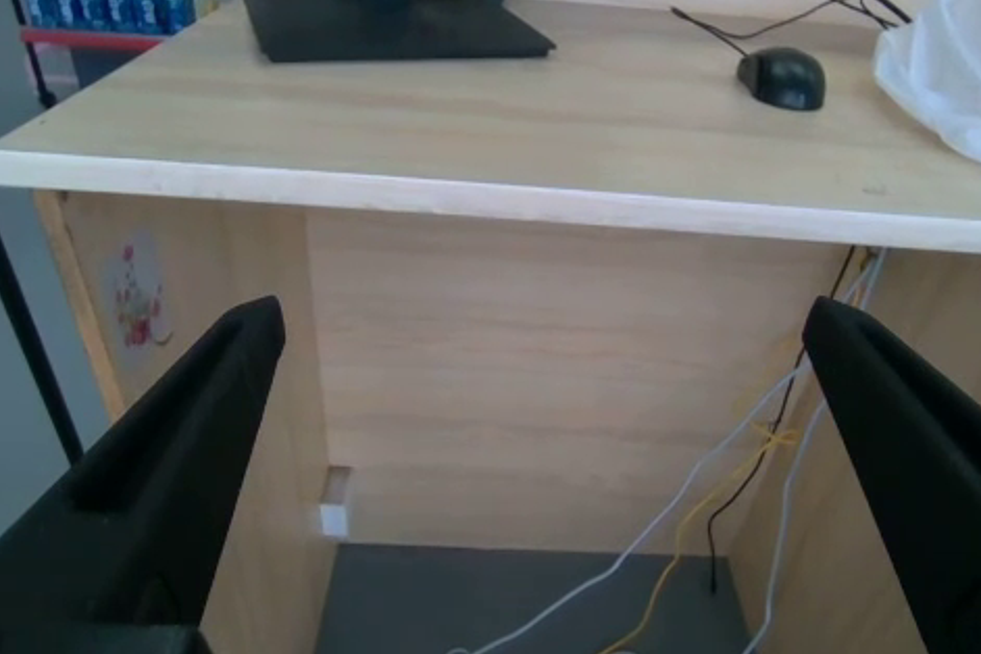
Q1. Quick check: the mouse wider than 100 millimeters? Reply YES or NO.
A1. NO

